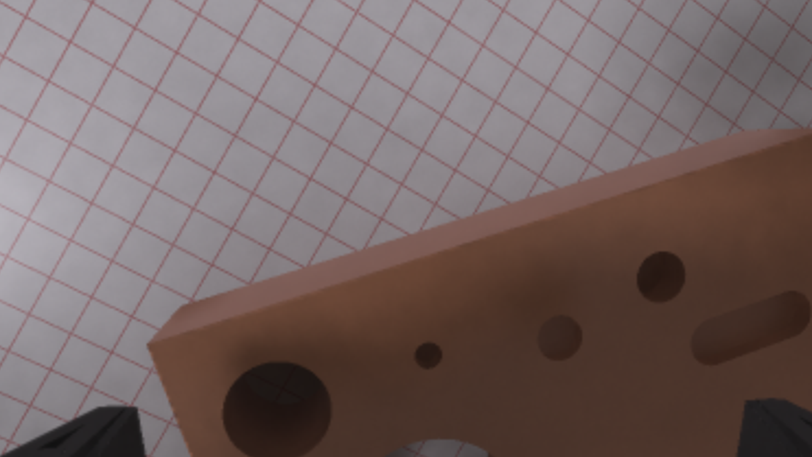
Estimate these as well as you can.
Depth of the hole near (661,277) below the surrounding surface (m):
0.008
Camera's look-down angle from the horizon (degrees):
80
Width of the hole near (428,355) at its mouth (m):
0.005
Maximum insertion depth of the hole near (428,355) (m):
0.004
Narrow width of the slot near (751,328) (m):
0.010
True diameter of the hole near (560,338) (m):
0.009
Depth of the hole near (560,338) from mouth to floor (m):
0.003
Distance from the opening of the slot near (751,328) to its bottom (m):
0.004
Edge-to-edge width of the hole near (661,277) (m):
0.010
